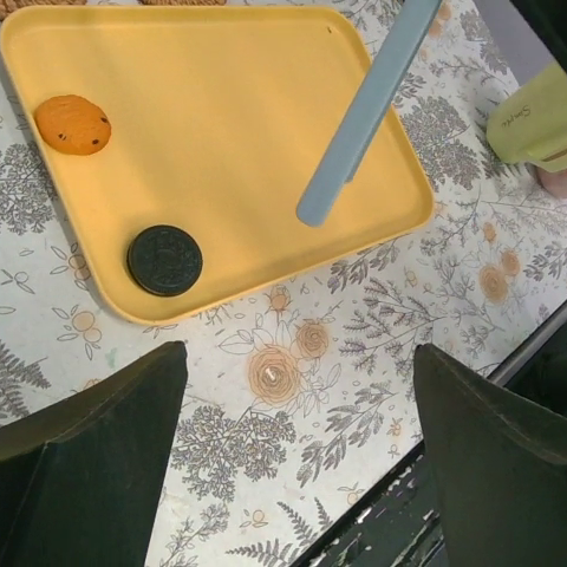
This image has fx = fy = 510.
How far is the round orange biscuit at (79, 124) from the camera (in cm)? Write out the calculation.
Actual span ≈ 4.3 cm
Edge pixels: (37, 124), (110, 124)
Apparent span = 110 − 37 = 73 px
Distance from the camera = focal length × actual span ÷ apparent span = 510 × 4.3 ÷ 73 = 30.0 cm
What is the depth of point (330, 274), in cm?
40.0
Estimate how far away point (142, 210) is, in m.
0.333
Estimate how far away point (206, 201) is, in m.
0.359
